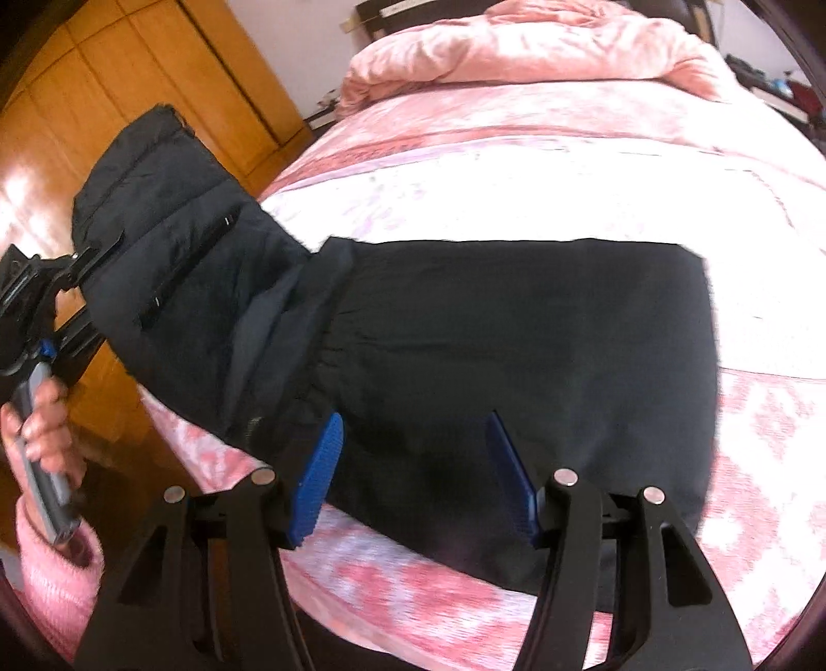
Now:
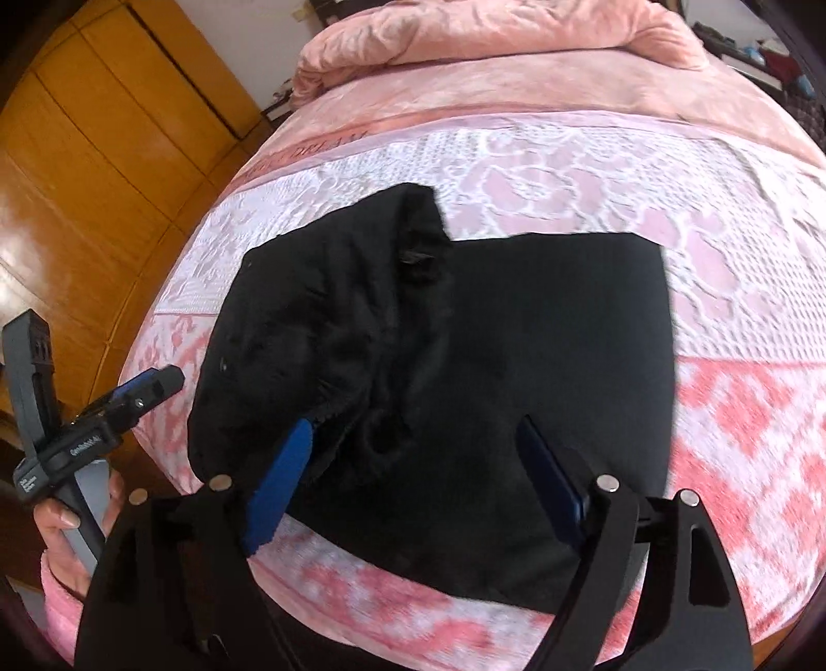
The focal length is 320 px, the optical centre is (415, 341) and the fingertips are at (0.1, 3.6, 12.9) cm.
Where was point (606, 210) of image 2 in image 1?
[651, 230]
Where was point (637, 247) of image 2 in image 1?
[680, 258]
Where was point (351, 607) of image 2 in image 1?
[388, 607]
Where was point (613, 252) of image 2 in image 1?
[656, 261]
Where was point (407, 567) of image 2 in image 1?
[460, 559]
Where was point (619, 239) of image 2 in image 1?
[662, 249]
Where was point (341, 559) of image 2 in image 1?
[383, 555]
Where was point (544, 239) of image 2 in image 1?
[593, 244]
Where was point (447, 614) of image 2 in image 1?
[496, 612]
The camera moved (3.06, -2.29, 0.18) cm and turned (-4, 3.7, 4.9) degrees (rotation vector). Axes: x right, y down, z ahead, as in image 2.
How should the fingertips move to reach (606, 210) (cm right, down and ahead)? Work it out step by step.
Match in image 1: (651, 230)
Lens distortion: too large to triangulate
Estimated depth ≈ 24.0 cm
Right of the camera ≈ 17.8 cm
Down from the camera ≈ -12.1 cm
From the fingertips = (right, down, depth) - fingertips = (17.8, -12.1, 24.0) - (0.1, 3.6, 12.9) = (17.7, -15.7, 11.1) cm
Between the fingers? no
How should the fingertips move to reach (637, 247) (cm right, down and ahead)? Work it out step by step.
Match in image 1: (680, 258)
Lens distortion: too large to triangulate
Estimated depth ≈ 15.1 cm
Right of the camera ≈ 13.3 cm
Down from the camera ≈ -5.6 cm
From the fingertips = (right, down, depth) - fingertips = (13.3, -5.6, 15.1) - (0.1, 3.6, 12.9) = (13.2, -9.2, 2.2) cm
Between the fingers? no
